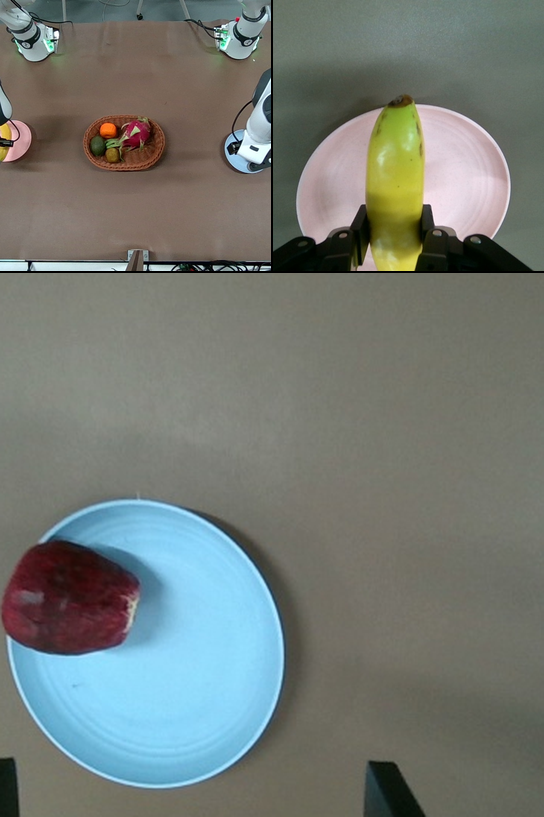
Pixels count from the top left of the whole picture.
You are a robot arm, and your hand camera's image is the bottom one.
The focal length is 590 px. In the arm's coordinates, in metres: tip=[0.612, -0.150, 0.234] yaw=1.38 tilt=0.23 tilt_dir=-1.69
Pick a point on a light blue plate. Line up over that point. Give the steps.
Light blue plate: pixel (224, 720)
Spot straight below the gripper: (293, 629)
Offset right in the picture ~ -0.047 m
Offset up in the picture ~ -0.063 m
Picture right, in the arm's axes = (cos(yaw), sin(yaw)) = (cos(1.38), sin(1.38)) = (0.190, 0.982)
Picture up, in the arm's axes = (-sin(yaw), cos(yaw)) = (-0.982, 0.190)
Move = offset right * picture right + offset up * picture up = -0.047 * (0.190, 0.982) + (-0.063) * (-0.982, 0.190) = (0.053, -0.058) m
Target = tip + move = (0.612, -0.150) + (0.053, -0.058) = (0.665, -0.208) m
Distance to move = sqrt(0.053**2 + (-0.058)**2) = 0.079 m
Lined up before moving (within 0.02 m)? 0.079 >= 0.02, so no
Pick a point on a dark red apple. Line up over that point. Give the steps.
Dark red apple: pixel (73, 600)
Spot straight below the gripper: (293, 629)
Offset right in the picture ~ -0.128 m
Offset up in the picture ~ 0.026 m
Picture right, in the arm's axes = (cos(yaw), sin(yaw)) = (cos(1.38), sin(1.38)) = (0.190, 0.982)
Picture up, in the arm's axes = (-sin(yaw), cos(yaw)) = (-0.982, 0.190)
Move = offset right * picture right + offset up * picture up = -0.128 * (0.190, 0.982) + 0.026 * (-0.982, 0.190) = (-0.050, -0.121) m
Target = tip + move = (0.612, -0.150) + (-0.050, -0.121) = (0.562, -0.271) m
Distance to move = sqrt((-0.050)**2 + (-0.121)**2) = 0.131 m
Lined up before moving (within 0.02 m)? 0.131 >= 0.02, so no
